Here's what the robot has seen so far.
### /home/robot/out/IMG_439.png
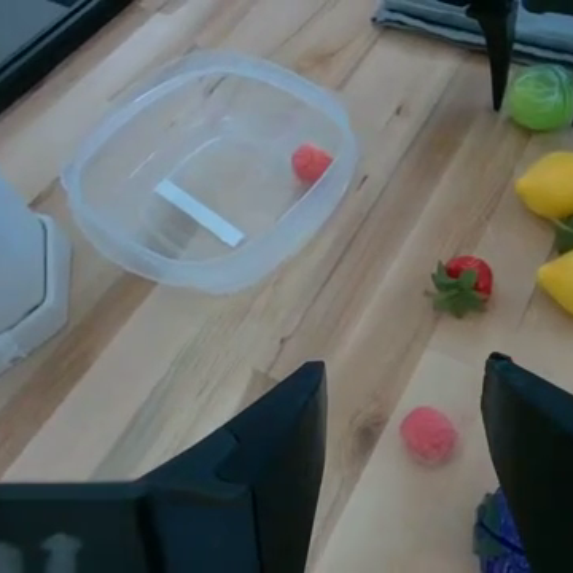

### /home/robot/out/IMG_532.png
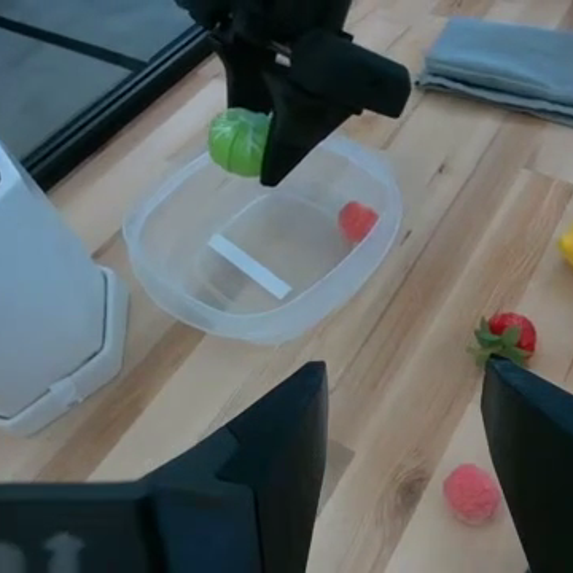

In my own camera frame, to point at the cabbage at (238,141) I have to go up.
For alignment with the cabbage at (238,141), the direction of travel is left.
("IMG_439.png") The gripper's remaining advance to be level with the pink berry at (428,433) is one hundred twenty-seven millimetres.
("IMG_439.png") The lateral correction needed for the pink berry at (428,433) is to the right.
